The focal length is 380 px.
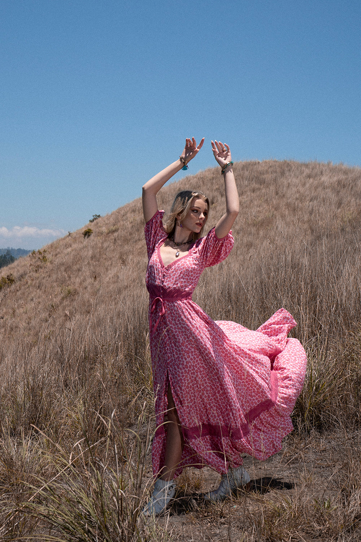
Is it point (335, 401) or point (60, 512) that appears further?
point (335, 401)

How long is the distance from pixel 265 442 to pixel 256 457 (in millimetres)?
118

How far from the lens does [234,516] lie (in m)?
2.18

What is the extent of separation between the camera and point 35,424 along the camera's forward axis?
3.52m

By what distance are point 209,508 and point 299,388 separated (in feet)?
3.43

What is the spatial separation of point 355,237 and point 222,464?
19.9ft

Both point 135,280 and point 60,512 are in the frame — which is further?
point 135,280

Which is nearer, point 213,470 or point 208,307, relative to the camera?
point 213,470

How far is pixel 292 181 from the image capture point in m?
18.9

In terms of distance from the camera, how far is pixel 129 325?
5.18 meters

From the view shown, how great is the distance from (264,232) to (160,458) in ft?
37.3

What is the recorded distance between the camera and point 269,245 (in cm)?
823

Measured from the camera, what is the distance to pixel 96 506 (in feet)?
5.53

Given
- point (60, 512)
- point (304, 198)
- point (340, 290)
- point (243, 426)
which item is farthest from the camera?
point (304, 198)

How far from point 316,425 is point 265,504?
136 cm

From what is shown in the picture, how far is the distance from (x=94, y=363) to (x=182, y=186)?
62.2 feet

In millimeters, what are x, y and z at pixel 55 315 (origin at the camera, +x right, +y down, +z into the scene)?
(-4708, 1660, 14234)

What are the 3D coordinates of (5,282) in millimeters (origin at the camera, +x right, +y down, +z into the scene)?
(-9348, 628, 20312)

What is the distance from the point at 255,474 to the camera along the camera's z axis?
2.81 metres

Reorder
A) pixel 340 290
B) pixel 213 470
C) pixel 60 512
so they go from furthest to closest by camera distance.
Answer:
1. pixel 340 290
2. pixel 213 470
3. pixel 60 512

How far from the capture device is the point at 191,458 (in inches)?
105

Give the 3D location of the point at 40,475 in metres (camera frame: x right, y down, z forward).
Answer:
(-0.86, 1.25, 2.32)

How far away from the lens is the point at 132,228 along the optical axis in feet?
65.9
